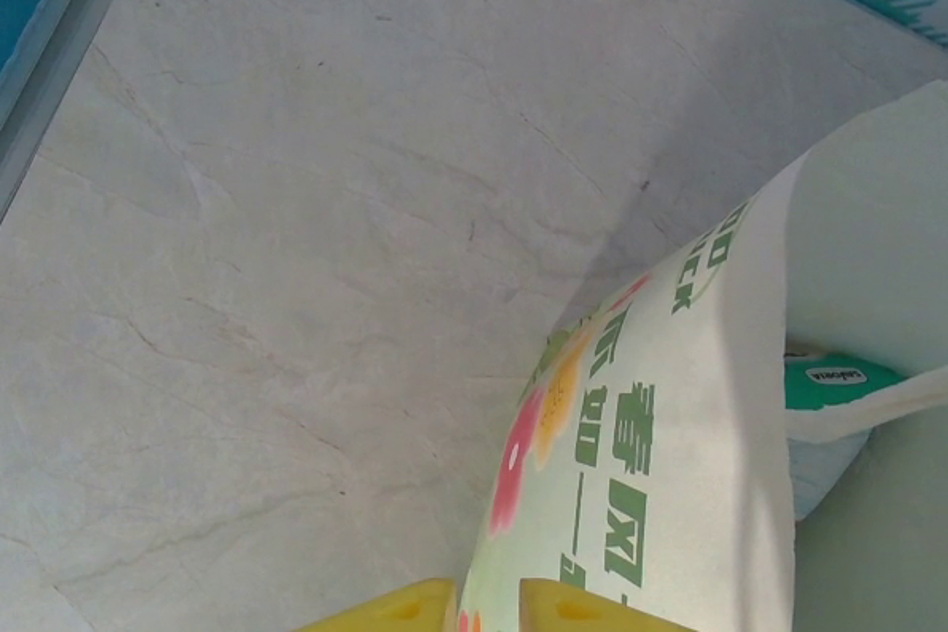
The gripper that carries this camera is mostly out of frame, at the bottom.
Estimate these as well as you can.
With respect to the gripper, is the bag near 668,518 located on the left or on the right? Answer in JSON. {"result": "right"}
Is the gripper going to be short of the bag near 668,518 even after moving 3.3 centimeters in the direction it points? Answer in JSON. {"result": false}
